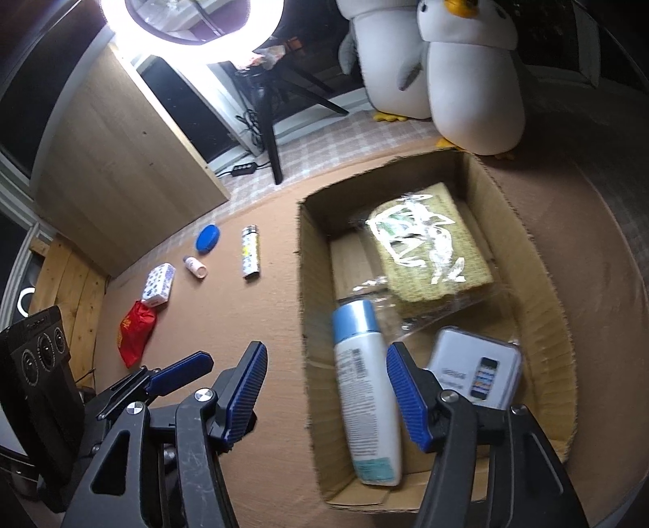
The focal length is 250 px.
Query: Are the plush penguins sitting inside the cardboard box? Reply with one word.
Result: No
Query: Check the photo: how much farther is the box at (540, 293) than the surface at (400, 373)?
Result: 28 mm
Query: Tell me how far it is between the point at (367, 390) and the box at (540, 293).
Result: 140 mm
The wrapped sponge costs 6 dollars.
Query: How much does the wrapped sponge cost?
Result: 6 dollars
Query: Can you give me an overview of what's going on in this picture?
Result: Black gripper jaws with blue pads reach over a brown surface, where an open cardboard box holds a white bottle, a wrapped yellowish sponge-like item and a small white case. A few small items, including a battery and a red pouch, lie to the left. Two plush penguins and a bright round lamp are in the background.
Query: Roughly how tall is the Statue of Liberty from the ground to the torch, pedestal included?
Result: It is about 93 metres tall, or roughly 305 feet.
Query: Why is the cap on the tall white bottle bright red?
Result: It isn't red; the cap is blue.
